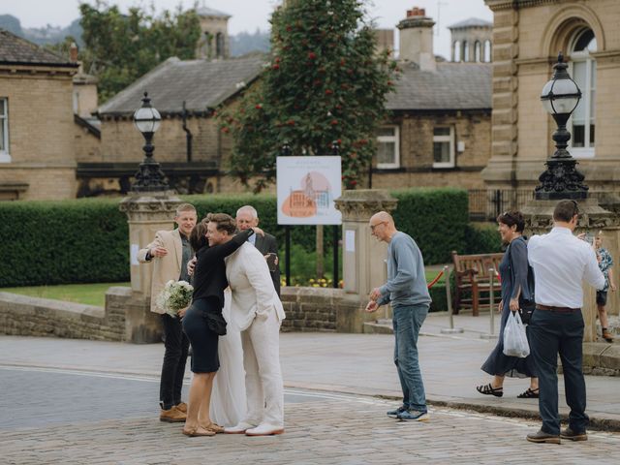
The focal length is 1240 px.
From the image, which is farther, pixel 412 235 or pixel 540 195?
pixel 412 235

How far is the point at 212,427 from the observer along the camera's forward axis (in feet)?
36.3

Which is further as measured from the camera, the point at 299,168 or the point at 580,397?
the point at 299,168

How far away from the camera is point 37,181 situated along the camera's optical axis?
41031mm

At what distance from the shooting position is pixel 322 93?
34375mm

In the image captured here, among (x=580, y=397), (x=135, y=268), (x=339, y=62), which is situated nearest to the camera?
(x=580, y=397)

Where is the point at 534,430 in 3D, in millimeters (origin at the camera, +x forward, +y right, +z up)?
(11297, 2044, -1806)

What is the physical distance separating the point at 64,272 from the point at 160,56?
1804 inches

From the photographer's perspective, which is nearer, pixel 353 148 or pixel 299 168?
pixel 299 168

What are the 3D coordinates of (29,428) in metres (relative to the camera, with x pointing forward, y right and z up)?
(11.60, -2.63, -1.84)

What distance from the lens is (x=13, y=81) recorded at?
129ft

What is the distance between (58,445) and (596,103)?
75.4 feet

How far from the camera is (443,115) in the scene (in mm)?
49062

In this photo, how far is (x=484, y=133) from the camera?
49.8 meters

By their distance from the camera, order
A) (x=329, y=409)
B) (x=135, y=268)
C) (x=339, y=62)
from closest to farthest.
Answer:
(x=329, y=409) → (x=135, y=268) → (x=339, y=62)

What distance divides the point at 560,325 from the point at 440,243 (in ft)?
84.3

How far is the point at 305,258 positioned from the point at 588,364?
12327 mm

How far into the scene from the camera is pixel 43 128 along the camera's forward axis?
133ft

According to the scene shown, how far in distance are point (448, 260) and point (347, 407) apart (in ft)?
78.8

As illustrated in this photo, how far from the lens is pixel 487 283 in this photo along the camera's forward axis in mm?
23328

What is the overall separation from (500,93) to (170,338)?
2304 centimetres

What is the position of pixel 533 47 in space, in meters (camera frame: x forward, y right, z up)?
(32.62, 5.88, 4.86)

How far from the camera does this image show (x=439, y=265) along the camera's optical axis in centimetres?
3572
